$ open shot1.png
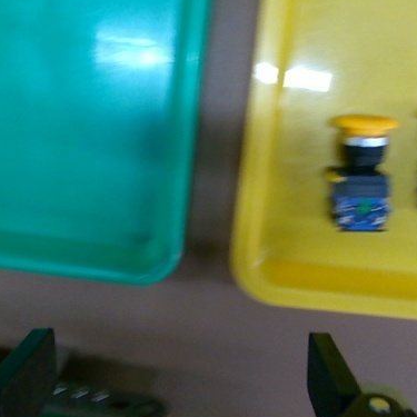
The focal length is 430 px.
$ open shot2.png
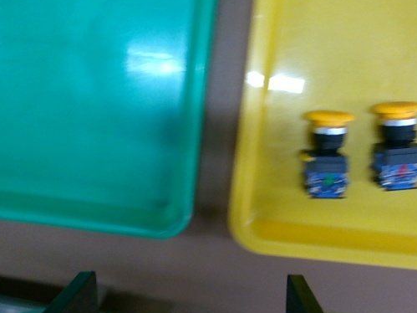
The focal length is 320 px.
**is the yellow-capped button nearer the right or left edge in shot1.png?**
right

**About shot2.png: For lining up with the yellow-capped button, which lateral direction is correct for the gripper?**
right

